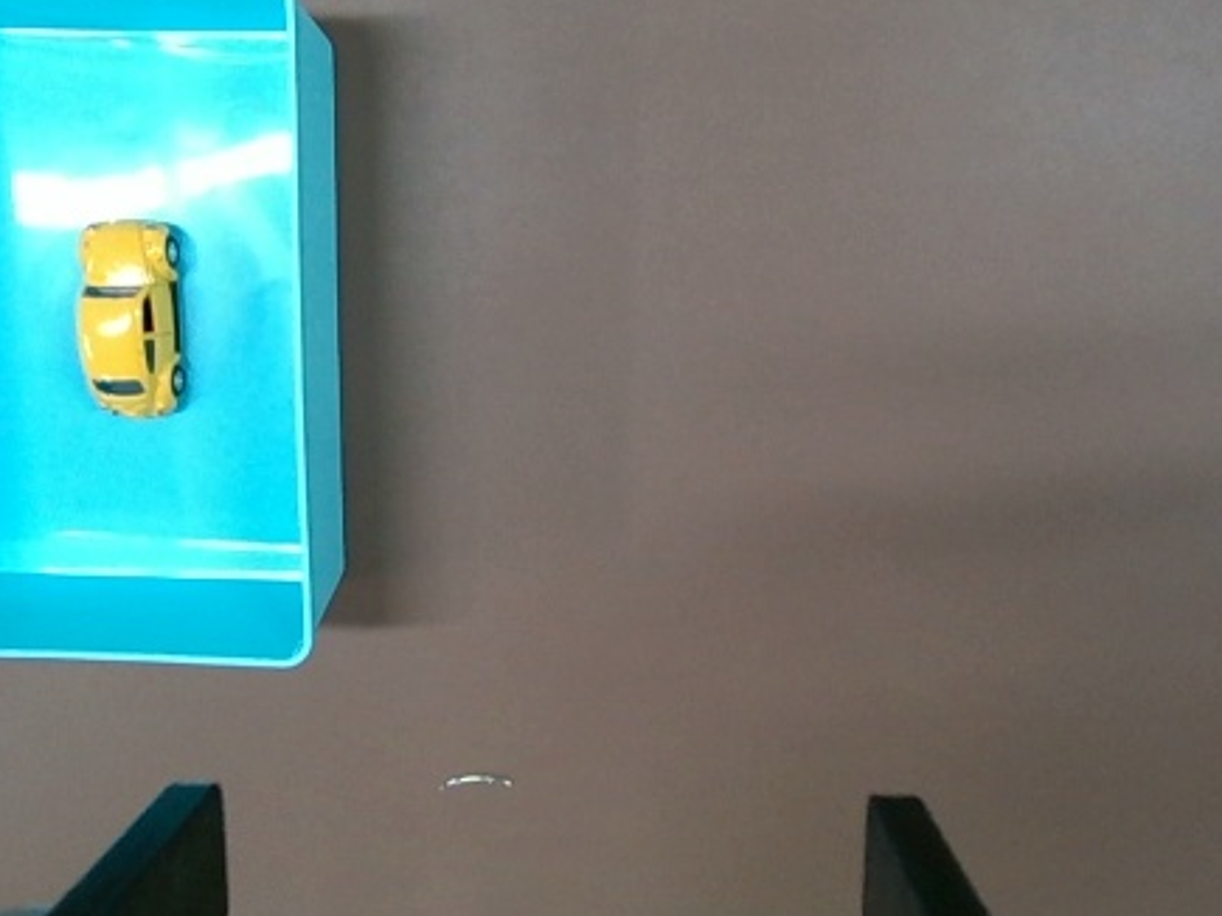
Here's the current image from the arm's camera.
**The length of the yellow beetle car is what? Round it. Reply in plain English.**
The maximum extent of the yellow beetle car is roughly 10 centimetres.

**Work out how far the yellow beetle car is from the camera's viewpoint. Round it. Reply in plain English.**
The range from the camera to the yellow beetle car is 56 centimetres.

